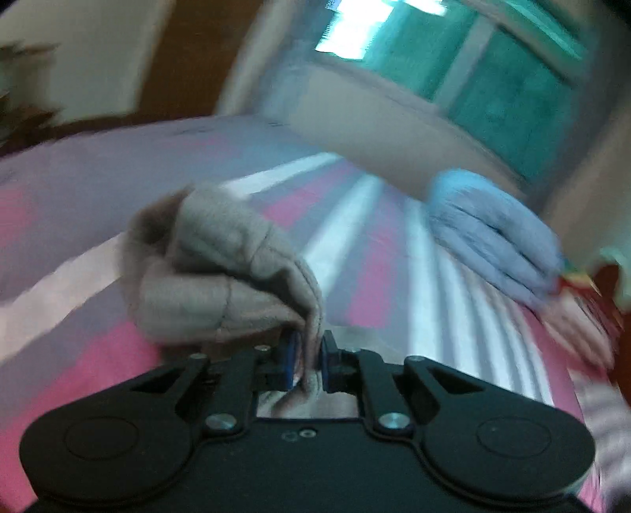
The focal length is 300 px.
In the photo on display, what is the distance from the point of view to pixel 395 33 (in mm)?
1353

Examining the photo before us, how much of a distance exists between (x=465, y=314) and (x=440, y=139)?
4.391 ft

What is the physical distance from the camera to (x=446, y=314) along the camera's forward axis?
0.579m

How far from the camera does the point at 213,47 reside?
5.238 ft

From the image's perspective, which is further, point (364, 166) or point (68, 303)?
point (364, 166)

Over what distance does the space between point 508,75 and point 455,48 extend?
0.389 meters

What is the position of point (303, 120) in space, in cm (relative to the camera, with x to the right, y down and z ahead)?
(-1.5, -97.1, 172.6)

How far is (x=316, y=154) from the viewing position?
110.1 cm

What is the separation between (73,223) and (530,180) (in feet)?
7.354

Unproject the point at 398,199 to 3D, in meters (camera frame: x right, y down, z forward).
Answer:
(0.368, -0.284, 1.107)

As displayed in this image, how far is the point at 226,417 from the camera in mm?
62

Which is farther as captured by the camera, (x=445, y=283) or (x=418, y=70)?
(x=418, y=70)

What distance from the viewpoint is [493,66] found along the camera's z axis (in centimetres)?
124.3

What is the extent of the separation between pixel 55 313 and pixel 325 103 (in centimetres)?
182.4

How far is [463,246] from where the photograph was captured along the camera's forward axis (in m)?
0.901

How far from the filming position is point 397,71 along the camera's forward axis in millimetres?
1489
